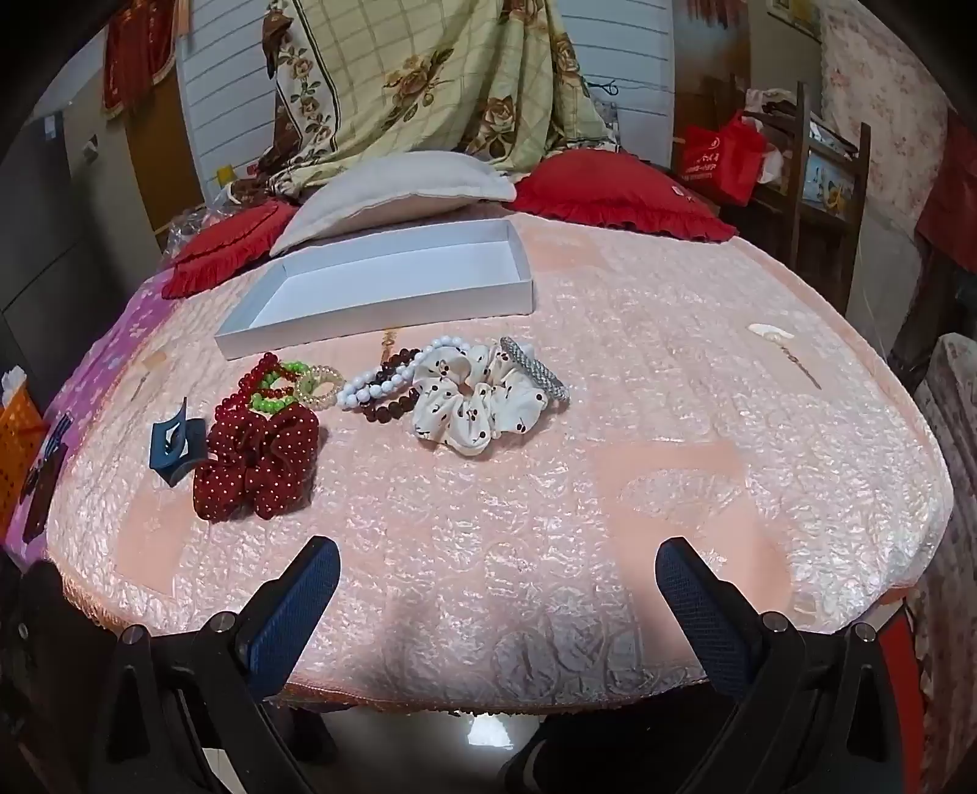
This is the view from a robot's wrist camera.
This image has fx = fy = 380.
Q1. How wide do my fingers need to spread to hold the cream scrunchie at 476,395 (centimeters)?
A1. Maybe 8.0 cm.

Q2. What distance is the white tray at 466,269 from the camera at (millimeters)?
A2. 403 mm, roughly.

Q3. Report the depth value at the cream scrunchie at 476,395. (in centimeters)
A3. Close to 21.8 cm.

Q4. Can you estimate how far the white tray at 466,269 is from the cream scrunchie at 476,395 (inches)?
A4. roughly 9.8 in

